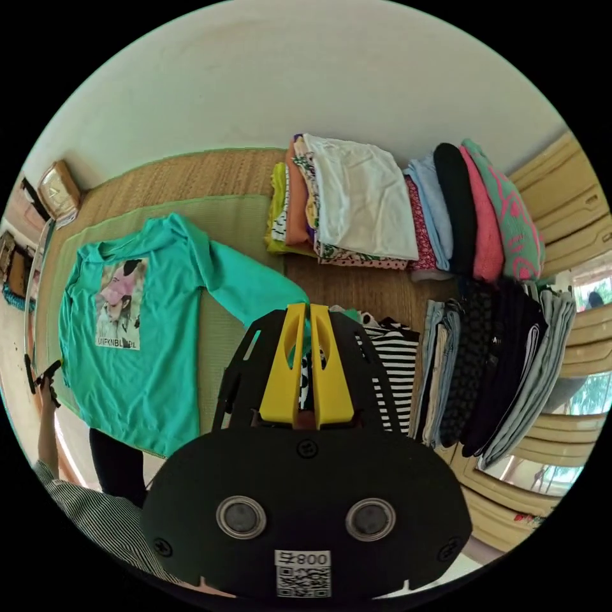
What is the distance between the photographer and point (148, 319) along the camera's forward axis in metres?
0.337

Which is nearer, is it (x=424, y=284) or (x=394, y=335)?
(x=394, y=335)

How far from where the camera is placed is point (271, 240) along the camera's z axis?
362 millimetres

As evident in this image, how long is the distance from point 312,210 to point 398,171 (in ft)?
1.129

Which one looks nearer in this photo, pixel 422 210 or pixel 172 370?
pixel 172 370

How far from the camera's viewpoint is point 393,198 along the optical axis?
368 millimetres

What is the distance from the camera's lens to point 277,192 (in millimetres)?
377

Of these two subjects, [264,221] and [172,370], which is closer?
[172,370]

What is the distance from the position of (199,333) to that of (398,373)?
46.5 centimetres

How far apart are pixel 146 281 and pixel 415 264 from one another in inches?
27.83

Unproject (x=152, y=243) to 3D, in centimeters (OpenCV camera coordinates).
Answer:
(-41.6, -17.8, 35.5)

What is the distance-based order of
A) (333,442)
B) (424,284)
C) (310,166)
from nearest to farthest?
1. (333,442)
2. (310,166)
3. (424,284)

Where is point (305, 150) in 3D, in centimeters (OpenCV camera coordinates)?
(-0.2, -36.7, 31.4)

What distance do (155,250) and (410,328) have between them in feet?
2.365

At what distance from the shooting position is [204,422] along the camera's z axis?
32.7cm

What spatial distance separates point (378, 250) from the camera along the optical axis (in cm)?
35.6

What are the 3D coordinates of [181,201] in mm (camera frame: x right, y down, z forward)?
(-360, -312, 385)

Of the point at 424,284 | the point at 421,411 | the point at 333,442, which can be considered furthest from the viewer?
the point at 424,284

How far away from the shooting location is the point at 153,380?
1.023 feet

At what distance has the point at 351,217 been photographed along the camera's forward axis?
12.05 inches

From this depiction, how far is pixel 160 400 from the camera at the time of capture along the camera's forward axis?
309 millimetres

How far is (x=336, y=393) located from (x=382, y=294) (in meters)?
0.423

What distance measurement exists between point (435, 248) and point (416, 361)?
0.313 meters
